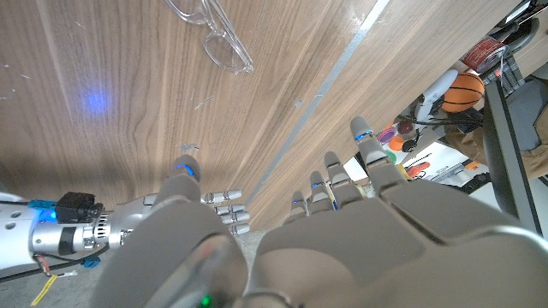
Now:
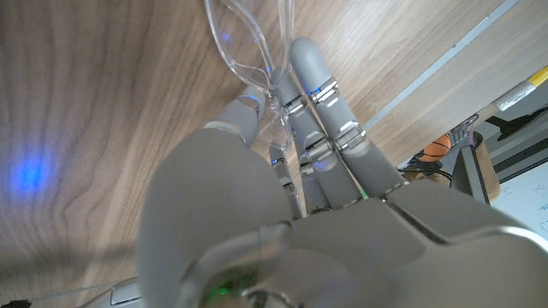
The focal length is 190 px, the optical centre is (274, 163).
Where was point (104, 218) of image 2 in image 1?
[156, 143]
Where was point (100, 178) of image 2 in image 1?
[150, 107]
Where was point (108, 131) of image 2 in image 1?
[149, 69]
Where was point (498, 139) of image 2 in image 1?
out of view
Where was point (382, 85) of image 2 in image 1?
[340, 16]
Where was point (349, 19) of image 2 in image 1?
out of view
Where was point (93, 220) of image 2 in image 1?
[150, 144]
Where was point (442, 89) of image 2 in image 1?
[413, 13]
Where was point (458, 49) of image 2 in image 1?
out of view
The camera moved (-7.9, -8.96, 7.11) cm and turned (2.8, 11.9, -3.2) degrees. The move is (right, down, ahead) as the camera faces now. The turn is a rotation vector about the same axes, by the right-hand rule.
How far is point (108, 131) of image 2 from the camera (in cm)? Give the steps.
Match in image 1: (149, 69)
Lens distortion: small, but non-square pixels can throw off triangulation
Depth ≈ 14.3 cm
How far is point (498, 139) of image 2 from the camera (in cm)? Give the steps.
Match in image 1: out of view, so can't triangulate
Depth ≈ 127.8 cm
